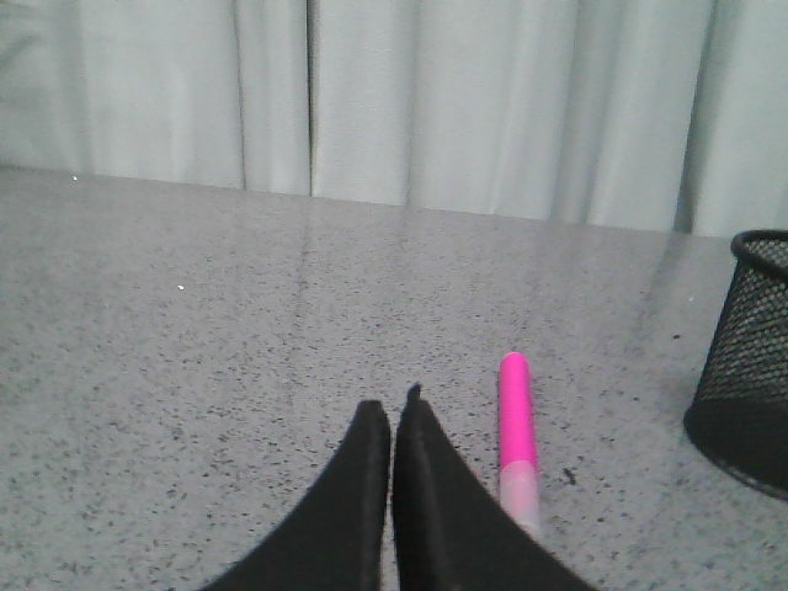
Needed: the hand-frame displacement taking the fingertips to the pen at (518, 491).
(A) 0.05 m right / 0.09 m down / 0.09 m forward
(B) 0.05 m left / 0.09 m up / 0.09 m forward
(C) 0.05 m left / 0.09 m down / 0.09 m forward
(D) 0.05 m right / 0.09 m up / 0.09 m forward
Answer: (A) 0.05 m right / 0.09 m down / 0.09 m forward
